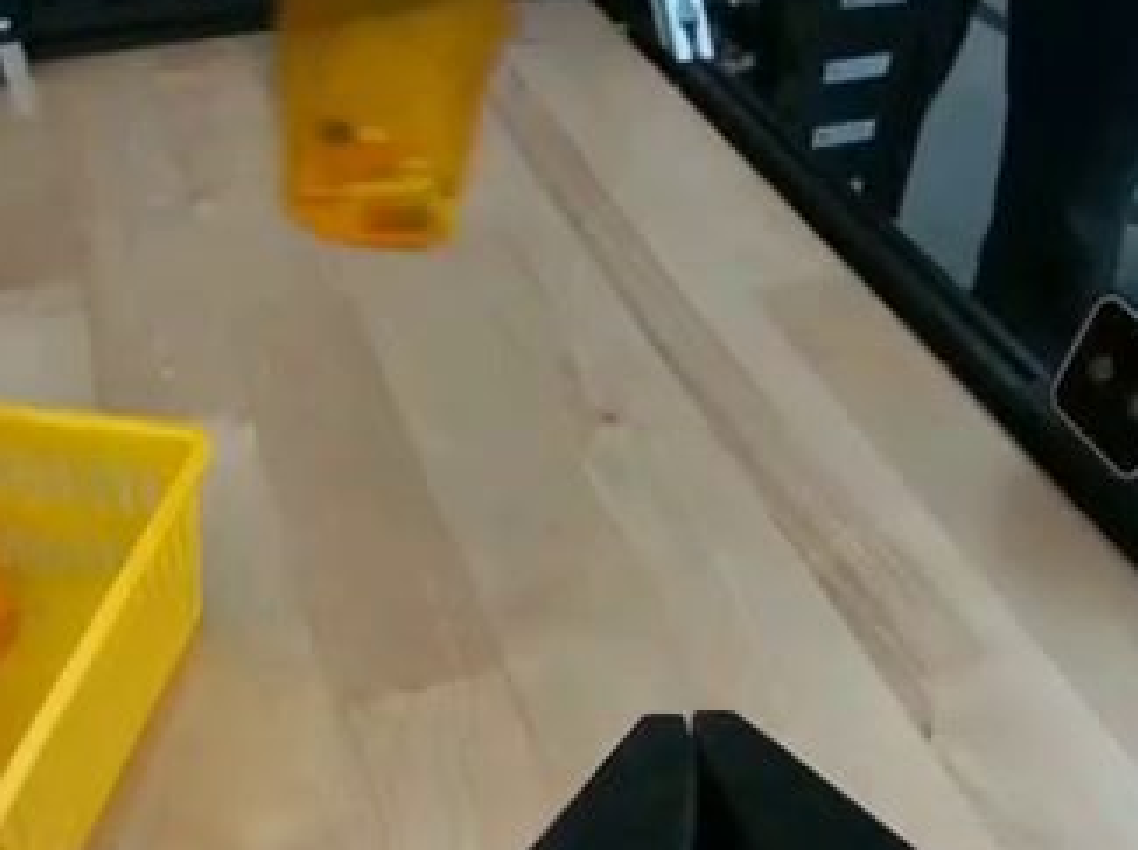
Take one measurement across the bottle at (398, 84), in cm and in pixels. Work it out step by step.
Real size ≈ 4.0 cm
Opposite edges: (277, 79), (484, 89)
Size in the image = √((484 − 277)² + (89 − 79)²) = 207 px
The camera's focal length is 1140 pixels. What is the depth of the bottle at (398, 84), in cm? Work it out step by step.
Distance from the camera = focal length × real size ÷ size in the image = 1140 × 4.0 ÷ 207 = 22.0 cm
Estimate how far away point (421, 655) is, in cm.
30.4
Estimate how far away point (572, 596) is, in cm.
31.9
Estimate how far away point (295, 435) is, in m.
0.364
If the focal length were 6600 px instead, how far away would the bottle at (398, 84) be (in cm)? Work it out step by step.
Distance from the camera = focal length × real size ÷ size in the image = 6600 × 4.0 ÷ 207 = 127.5 cm
